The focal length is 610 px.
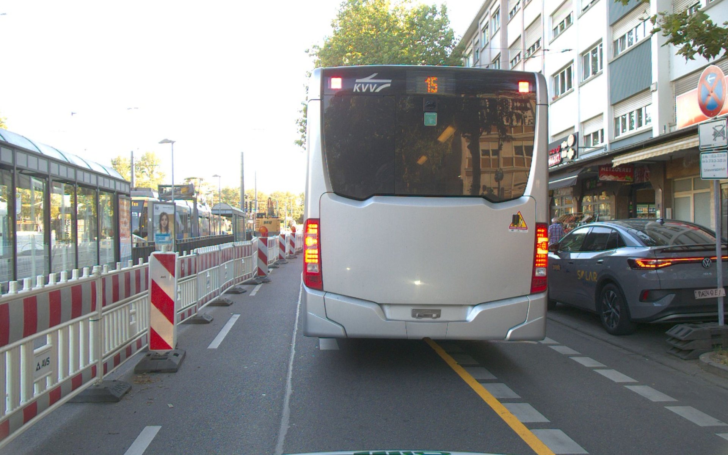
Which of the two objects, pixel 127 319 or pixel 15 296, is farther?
pixel 127 319

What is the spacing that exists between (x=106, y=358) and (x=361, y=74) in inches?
138

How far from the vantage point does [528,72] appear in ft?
20.2

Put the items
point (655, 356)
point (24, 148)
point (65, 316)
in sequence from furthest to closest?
1. point (24, 148)
2. point (655, 356)
3. point (65, 316)

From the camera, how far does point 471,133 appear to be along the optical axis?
6.12 metres

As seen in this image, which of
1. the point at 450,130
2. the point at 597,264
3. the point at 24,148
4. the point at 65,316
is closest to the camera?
the point at 65,316

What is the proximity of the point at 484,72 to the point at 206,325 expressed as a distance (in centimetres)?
568

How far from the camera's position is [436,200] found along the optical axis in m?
6.05

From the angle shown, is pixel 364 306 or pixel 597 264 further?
pixel 597 264

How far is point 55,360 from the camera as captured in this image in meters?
4.46

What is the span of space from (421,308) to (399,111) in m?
1.88

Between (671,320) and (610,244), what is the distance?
1.59 metres

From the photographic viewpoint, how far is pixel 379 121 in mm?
6056

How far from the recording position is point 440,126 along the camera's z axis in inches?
237

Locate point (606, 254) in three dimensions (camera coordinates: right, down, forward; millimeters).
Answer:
(3530, 433, 9147)

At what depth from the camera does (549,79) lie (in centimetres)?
621

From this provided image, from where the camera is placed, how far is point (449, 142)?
19.9 feet

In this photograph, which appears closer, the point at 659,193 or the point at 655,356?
the point at 655,356

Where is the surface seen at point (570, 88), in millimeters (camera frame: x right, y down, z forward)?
(8995, -5762, 27417)

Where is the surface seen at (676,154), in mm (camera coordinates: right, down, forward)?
(9046, -1947, 18059)

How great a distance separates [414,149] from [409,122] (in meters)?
0.26

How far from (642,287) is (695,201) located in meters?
11.7

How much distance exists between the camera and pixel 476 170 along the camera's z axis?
240 inches
